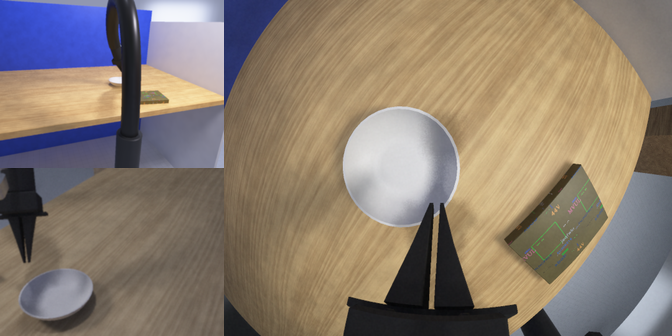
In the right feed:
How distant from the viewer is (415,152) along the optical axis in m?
0.227

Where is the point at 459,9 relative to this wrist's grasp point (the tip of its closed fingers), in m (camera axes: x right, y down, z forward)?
(0.027, -0.285, 0.066)

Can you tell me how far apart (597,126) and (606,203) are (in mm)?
148

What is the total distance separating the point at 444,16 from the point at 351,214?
327 mm

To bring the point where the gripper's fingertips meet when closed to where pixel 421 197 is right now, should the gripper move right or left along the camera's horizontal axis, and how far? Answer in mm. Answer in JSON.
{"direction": "left", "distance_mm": 24}

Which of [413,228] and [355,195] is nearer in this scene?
[355,195]

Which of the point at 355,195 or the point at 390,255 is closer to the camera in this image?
the point at 355,195

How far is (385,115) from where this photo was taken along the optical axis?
200 millimetres

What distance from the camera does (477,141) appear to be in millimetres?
233

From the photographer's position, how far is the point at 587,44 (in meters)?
0.227

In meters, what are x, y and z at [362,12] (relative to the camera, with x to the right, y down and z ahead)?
(-0.144, -0.264, 0.207)

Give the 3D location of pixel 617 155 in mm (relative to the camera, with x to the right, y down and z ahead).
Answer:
(325, -23, 247)

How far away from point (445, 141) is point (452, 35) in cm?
16.4

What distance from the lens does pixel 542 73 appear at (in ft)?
0.753

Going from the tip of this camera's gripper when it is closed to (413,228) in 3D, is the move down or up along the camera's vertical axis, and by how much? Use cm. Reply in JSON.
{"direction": "down", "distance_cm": 5.0}

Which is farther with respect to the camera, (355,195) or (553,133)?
(553,133)

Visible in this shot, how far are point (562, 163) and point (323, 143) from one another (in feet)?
1.169

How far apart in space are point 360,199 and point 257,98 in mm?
330

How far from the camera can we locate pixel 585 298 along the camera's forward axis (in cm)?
115.9

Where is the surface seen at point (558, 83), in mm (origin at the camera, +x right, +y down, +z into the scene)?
(174, -133, 232)

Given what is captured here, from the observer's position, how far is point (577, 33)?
225 mm

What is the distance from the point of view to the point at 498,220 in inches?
9.57

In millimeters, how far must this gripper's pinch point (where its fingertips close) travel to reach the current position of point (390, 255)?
152

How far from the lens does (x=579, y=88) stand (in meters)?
0.234

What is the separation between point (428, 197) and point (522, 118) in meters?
0.164
